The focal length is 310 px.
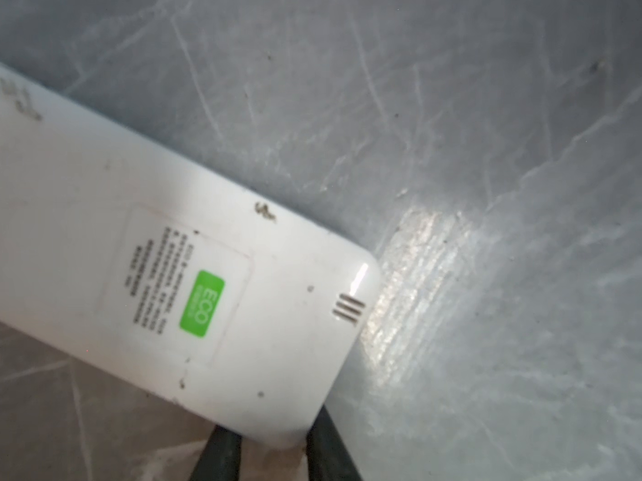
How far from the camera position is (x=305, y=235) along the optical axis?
2.81 inches

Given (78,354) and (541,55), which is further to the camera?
(541,55)

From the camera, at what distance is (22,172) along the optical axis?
61 mm

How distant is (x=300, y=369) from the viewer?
77mm

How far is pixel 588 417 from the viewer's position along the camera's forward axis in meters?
0.109

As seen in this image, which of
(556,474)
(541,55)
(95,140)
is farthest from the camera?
(556,474)

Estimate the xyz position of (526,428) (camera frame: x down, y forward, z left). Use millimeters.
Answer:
(55, 107, -63)

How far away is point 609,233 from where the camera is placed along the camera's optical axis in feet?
0.329

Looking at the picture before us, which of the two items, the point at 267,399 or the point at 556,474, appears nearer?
the point at 267,399

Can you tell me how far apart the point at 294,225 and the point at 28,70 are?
8.3 cm

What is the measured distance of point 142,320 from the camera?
68 millimetres

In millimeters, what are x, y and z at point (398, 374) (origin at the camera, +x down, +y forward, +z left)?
(39, 99, -23)

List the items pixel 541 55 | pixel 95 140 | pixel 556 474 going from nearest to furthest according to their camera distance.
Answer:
1. pixel 95 140
2. pixel 541 55
3. pixel 556 474

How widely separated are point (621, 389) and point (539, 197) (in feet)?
0.207

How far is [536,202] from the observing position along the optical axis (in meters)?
0.096

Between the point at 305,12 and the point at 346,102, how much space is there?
0.078 ft

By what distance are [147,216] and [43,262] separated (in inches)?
1.10

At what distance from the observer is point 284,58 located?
0.081m

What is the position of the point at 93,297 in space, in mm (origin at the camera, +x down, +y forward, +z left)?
(13, 66, 55)

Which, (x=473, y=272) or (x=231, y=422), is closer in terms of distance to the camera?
(x=231, y=422)

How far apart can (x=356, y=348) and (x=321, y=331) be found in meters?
0.025

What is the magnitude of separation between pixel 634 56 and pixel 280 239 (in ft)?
0.337

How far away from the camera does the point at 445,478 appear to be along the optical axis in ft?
0.349
